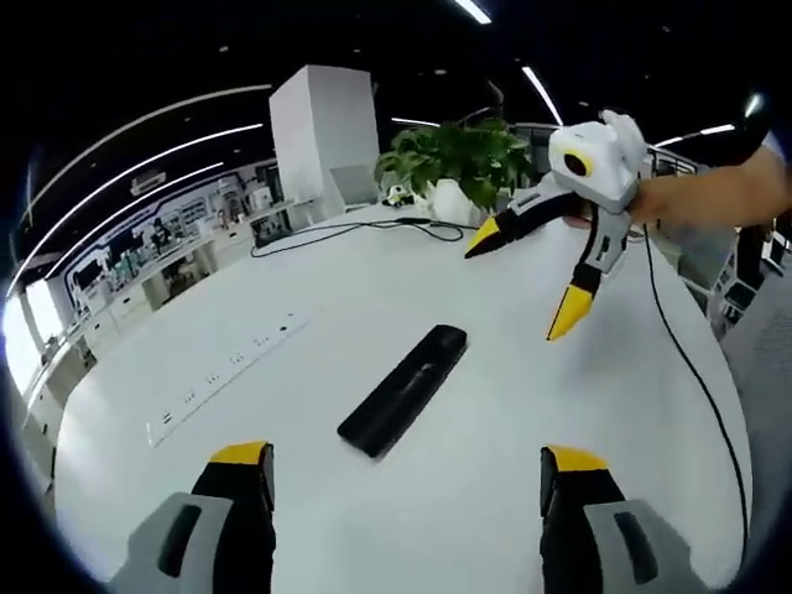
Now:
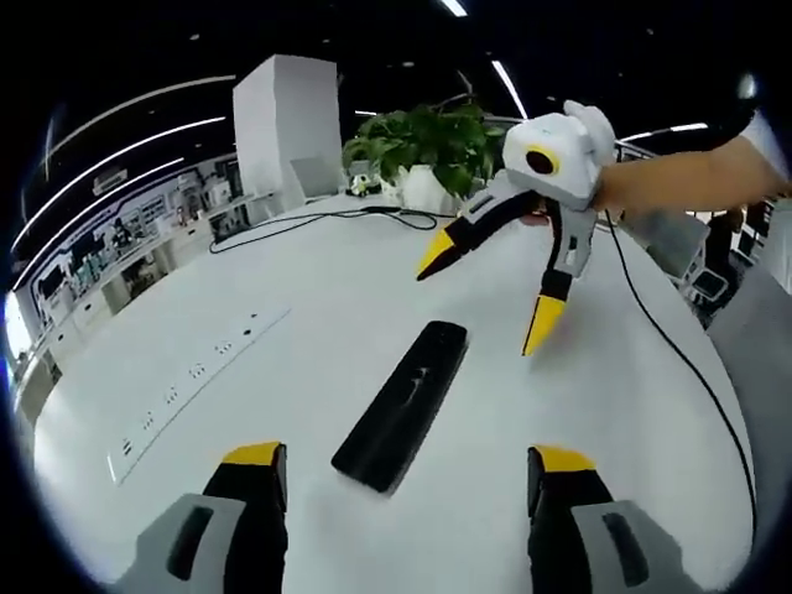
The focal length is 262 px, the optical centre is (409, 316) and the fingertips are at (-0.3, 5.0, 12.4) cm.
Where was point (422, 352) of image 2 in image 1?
[425, 352]
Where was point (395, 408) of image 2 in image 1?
[396, 395]
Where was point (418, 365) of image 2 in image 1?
[422, 362]
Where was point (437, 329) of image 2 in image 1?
[443, 332]
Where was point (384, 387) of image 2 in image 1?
[389, 378]
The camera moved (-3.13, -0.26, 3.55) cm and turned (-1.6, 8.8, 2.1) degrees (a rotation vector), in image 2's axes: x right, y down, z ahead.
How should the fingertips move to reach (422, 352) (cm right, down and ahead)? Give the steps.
Match in image 1: (425, 352)
Lens distortion: small
Without the rotation = (425, 352) rotated by (1.6, -8.8, -2.1) degrees = (386, 345)
Shift in x = 386 − 422 = -36 px
Pixels from centre = 386 − 409 = -23 px
Depth = (focal length × move right − pixels from centre × move ahead) ÷ shift = (262 × (-3.13) − (-23) × 3.55) ÷ (-36) = (-820.06 − (-81.65)) ÷ (-36) = -738.41 ÷ (-36) = 20.5 cm
Right of the camera = (x − centre x) × depth ÷ focal length = (422 − 409) × 20.5 ÷ 262 = 1.0 cm
Down from the camera = (y − centre y) × depth ÷ focal length = (352 − 316) × 20.5 ÷ 262 = 2.8 cm
From the fingertips = (right, down, depth) − fingertips = (1.0, 2.8, 20.5) − (-0.3, 5.0, 12.4) = (1.3, -2.2, 8.1) cm
If I closed now, would that point be between the fingertips? no
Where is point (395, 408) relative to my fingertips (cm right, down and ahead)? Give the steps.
Match in image 1: (396, 395)
Lens distortion: small
Without the rotation = (396, 395) rotated by (1.6, -8.8, -2.1) degrees = (358, 390)
Shift in x = 358 − 395 = -37 px
Pixels from centre = 358 − 409 = -51 px
Depth = (focal length × move right − pixels from centre × move ahead) ÷ shift = (262 × (-3.13) − (-51) × 3.55) ÷ (-37) = (-820.06 − (-181.05)) ÷ (-37) = -639.01 ÷ (-37) = 17.3 cm
Right of the camera ≈ -1.0 cm
Down from the camera ≈ 6.4 cm
From the fingertips = (right, down, depth) − fingertips = (-1.0, 6.4, 17.3) − (-0.3, 5.0, 12.4) = (-0.7, 1.4, 4.9) cm
If I closed now, would that point be between the fingertips? no
